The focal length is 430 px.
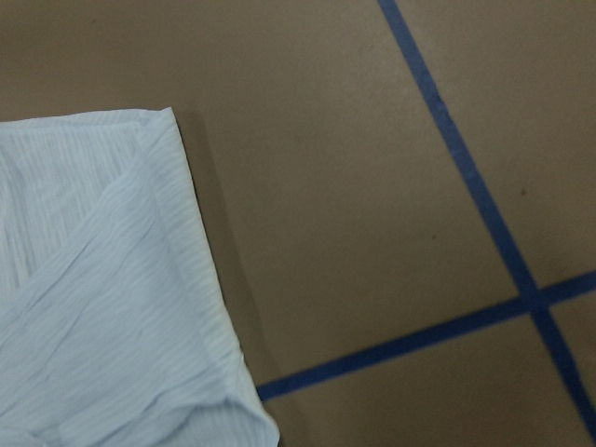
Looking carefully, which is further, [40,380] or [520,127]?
[40,380]

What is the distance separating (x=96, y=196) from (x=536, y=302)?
0.984 feet

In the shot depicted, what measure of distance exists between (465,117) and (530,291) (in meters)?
0.107

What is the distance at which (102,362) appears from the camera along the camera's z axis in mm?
292

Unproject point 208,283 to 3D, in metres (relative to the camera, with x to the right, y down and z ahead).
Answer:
(-0.059, 0.040, 0.278)

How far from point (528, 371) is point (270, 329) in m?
0.144

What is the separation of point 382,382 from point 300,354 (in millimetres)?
50

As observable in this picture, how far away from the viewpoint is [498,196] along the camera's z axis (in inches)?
9.66

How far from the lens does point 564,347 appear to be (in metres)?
0.222

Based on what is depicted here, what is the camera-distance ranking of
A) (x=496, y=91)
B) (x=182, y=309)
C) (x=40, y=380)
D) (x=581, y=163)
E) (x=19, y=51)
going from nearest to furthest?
1. (x=581, y=163)
2. (x=496, y=91)
3. (x=182, y=309)
4. (x=40, y=380)
5. (x=19, y=51)

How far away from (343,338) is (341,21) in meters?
0.210

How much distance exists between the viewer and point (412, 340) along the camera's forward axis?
0.243 metres

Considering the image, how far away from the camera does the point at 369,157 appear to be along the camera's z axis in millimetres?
271

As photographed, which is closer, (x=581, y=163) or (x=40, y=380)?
(x=581, y=163)

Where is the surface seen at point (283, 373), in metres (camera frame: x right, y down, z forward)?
(-0.009, 0.091, 0.259)

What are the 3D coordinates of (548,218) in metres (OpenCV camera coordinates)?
(0.137, -0.002, 0.236)

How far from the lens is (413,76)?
27.3 centimetres

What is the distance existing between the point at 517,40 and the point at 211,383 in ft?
0.915

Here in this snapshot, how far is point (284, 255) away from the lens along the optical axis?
0.274 m

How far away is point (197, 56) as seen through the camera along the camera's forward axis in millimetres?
322

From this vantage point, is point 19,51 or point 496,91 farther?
point 19,51

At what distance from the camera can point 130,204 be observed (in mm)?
310

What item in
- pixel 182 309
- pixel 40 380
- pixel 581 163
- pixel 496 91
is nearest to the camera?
pixel 581 163
